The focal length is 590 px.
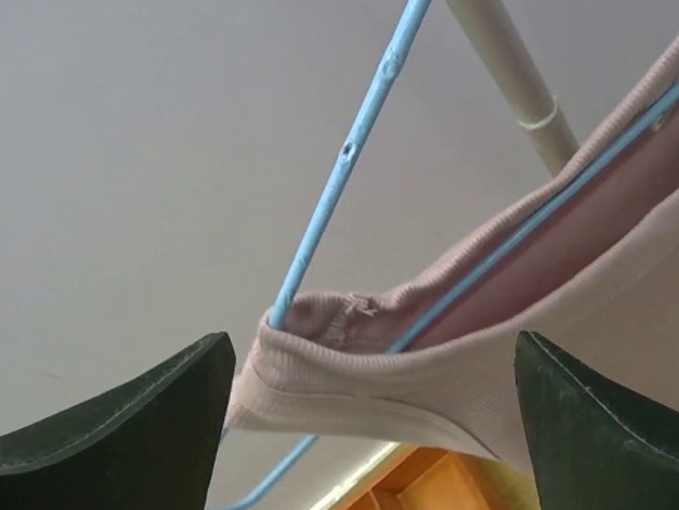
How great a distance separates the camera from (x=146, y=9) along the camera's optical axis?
29.6 cm

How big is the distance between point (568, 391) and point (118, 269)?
32.3cm

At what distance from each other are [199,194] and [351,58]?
0.397 ft

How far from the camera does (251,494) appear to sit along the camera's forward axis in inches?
21.36

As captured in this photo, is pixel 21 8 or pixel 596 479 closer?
pixel 596 479

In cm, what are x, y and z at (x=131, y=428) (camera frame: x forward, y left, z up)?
(9.6, 3.3, -2.8)

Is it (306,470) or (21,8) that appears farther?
(306,470)

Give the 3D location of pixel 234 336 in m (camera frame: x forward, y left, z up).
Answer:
(0.437, 0.077, -0.060)

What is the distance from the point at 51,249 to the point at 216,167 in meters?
0.104

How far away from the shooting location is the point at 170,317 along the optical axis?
1.327ft

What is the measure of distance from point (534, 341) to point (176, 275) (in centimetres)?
29.7

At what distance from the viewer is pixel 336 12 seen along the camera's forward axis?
327mm

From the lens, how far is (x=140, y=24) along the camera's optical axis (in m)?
0.298

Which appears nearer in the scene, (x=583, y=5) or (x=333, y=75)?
(x=333, y=75)

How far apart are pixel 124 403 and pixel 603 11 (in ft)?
1.351

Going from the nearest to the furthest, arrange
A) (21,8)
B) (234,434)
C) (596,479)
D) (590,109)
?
(596,479), (21,8), (590,109), (234,434)

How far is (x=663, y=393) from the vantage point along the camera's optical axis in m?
0.295

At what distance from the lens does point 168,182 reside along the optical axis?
0.350 m

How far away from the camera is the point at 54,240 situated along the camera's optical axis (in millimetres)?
346

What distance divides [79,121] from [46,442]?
0.265 meters

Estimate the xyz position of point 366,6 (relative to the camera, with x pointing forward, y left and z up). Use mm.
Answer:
(331, -16, 139)

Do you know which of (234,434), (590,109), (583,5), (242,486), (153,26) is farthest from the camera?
(242,486)

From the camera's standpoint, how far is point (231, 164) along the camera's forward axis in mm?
358
